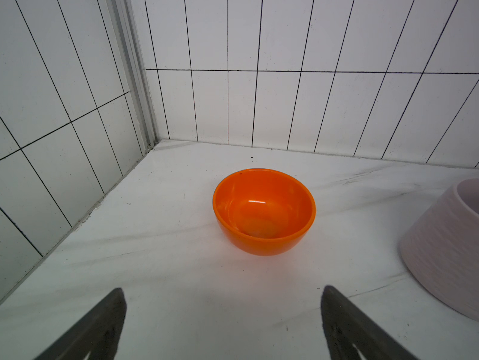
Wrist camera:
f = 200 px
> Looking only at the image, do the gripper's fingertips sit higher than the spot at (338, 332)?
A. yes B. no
A.
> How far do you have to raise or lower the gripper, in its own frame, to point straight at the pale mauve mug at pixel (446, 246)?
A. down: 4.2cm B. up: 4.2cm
A.
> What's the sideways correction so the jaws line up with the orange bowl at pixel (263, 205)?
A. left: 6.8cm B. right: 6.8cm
B.
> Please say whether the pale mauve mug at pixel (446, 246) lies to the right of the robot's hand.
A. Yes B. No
A.
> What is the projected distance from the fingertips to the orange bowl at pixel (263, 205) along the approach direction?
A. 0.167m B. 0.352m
A.
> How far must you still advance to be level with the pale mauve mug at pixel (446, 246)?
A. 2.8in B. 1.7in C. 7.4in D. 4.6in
A.
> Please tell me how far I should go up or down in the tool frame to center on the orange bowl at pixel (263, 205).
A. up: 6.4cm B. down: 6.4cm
B.
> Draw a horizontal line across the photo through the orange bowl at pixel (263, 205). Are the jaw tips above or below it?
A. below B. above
A.
